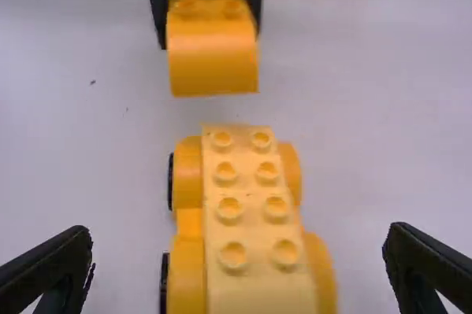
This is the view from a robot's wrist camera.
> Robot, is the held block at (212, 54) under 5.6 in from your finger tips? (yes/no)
yes
